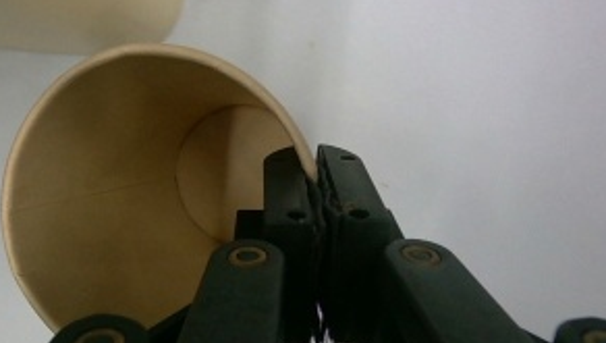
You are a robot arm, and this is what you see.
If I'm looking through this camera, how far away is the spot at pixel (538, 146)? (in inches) ~7 inches
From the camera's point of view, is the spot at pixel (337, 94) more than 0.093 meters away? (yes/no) Yes
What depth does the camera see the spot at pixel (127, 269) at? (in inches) ~5 inches
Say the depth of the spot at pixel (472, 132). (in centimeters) ~18 centimeters
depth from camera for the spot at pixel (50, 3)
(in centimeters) ~12 centimeters
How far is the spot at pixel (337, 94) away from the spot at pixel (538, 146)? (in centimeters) ~8 centimeters
